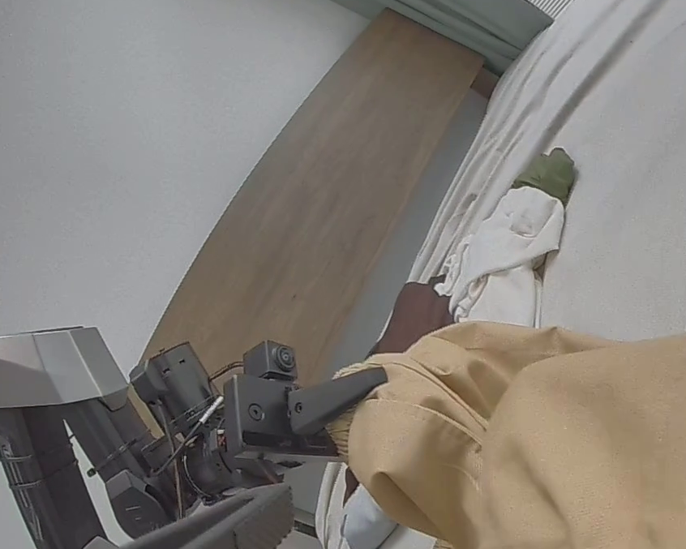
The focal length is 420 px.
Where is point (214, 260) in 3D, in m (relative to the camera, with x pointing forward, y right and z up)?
(1.042, -0.309, 0.032)

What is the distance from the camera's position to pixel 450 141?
4.097ft

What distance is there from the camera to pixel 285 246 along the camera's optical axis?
1.06 meters

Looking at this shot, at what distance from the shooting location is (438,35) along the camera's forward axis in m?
1.29

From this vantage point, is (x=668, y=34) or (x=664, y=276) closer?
(x=664, y=276)

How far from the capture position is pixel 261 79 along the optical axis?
1.25 metres

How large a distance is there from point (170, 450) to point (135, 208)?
92.8cm

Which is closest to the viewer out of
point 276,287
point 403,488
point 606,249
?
point 403,488

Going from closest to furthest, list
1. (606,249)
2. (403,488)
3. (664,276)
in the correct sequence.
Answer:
(403,488)
(664,276)
(606,249)

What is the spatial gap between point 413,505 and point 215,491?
0.19 metres

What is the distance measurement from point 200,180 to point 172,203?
0.09 meters

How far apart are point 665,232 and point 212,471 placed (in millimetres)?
381

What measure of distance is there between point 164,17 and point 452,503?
155.5 centimetres

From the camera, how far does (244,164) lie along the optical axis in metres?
1.17

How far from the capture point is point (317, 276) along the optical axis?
104.8 centimetres

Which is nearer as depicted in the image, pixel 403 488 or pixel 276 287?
pixel 403 488

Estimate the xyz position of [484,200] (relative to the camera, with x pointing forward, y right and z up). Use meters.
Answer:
(0.735, 0.253, 0.137)

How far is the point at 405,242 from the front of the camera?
1128mm

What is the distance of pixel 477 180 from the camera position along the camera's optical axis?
84.5 centimetres

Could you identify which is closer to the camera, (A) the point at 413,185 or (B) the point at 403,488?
(B) the point at 403,488

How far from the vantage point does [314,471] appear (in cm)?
100.0

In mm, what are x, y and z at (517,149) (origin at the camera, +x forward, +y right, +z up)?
(684, 299, 226)

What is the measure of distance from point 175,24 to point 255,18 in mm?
254
